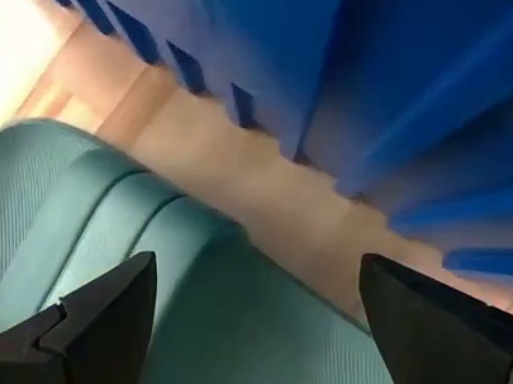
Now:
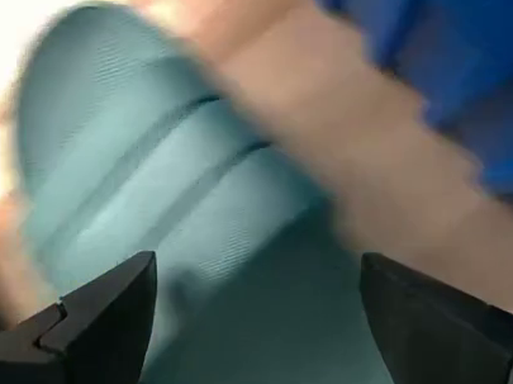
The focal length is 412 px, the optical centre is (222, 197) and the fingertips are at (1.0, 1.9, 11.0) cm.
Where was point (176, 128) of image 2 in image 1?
[106, 202]
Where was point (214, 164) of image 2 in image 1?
[143, 221]
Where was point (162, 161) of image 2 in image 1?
[98, 231]
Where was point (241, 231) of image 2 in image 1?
[172, 261]
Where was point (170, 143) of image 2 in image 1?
[103, 215]
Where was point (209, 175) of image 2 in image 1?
[141, 228]
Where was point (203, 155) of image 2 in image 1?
[133, 217]
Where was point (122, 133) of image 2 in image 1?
[64, 219]
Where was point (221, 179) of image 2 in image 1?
[146, 228]
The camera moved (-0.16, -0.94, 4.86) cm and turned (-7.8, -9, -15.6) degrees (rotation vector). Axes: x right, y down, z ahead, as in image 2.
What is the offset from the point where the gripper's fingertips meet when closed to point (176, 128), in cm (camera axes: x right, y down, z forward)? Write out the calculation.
In image 1: (106, 202)
Lens distortion: small, but the shift is too small to rely on once the turn is undone
Depth ≈ 11.9 cm
Right of the camera = (x - centre x) · depth / focal length = (176 - 222) · 11.9 / 412 = -1.3 cm
Down from the camera = (y - centre y) · depth / focal length = (128 - 197) · 11.9 / 412 = -2.0 cm
From the fingertips = (right, down, depth) - fingertips = (-1.3, -2.0, 11.9) - (1.0, 1.9, 11.0) = (-2.3, -3.9, 0.9) cm
Is that point where the fingertips would close? no
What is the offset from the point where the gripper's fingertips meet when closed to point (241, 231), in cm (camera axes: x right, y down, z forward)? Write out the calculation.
In image 1: (172, 261)
Lens distortion: small
Corrected for the turn = (172, 261) rotated by (7.8, 9, 15.6) degrees = (229, 198)
Disparity in y = 198 - 231 = -33 px
Pixels from centre = 198 - 197 = 1 px
Depth = (focal length · move down - pixels from centre · move ahead) / disparity = (412 · (-0.94) - 1 · 4.86) / (-33) = (-387.28 - 4.86) / (-33) = -392.14 / (-33) = 11.9 cm
Right of the camera = (x - centre x) · depth / focal length = (241 - 222) · 11.9 / 412 = 0.5 cm
Down from the camera = (y - centre y) · depth / focal length = (231 - 197) · 11.9 / 412 = 1.0 cm
From the fingertips = (right, down, depth) - fingertips = (0.5, 1.0, 11.9) - (1.0, 1.9, 11.0) = (-0.5, -0.9, 0.9) cm
Is that point where the fingertips would close? maybe
